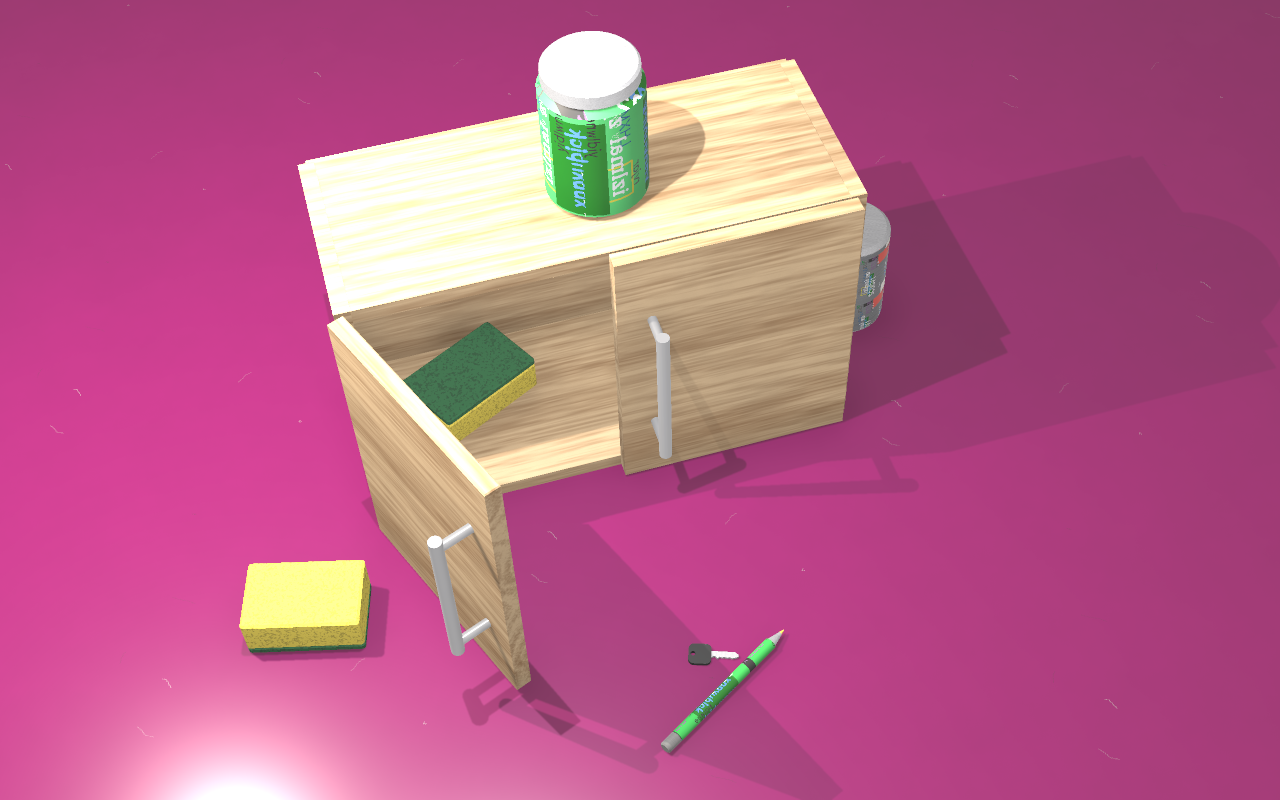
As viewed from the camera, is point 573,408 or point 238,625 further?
point 573,408

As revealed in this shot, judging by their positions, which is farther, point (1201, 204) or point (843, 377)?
point (1201, 204)

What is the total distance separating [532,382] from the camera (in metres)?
1.520

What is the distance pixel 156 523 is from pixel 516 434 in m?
0.324

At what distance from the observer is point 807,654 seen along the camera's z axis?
135.8 centimetres

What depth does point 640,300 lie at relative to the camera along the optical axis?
4.283 feet

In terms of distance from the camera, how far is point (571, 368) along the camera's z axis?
1540 millimetres

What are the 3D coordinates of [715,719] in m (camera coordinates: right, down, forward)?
(0.060, 0.254, 1.323)

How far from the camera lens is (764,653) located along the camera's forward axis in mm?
1350

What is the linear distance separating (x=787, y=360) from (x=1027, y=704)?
0.343m

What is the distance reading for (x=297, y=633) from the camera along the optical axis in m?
1.350

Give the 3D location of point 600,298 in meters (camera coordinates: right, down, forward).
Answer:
(-0.037, -0.096, 1.570)

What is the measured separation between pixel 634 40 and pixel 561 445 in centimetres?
58.2

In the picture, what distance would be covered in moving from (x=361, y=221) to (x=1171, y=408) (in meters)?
0.743

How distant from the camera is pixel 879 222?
151.3cm

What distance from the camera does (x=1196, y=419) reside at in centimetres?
149.9

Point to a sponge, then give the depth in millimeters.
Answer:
[474,379], 1488 millimeters
